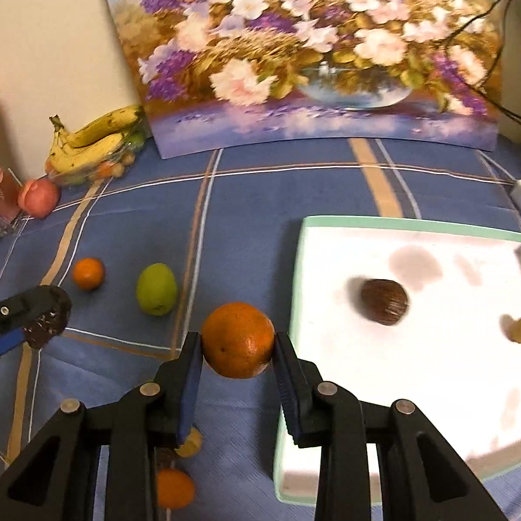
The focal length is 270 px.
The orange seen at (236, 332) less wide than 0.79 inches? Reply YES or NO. NO
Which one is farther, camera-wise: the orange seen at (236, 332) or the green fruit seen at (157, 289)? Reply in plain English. The more distant is the green fruit.
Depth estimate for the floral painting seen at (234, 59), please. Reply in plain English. It's about 10.4 inches away.
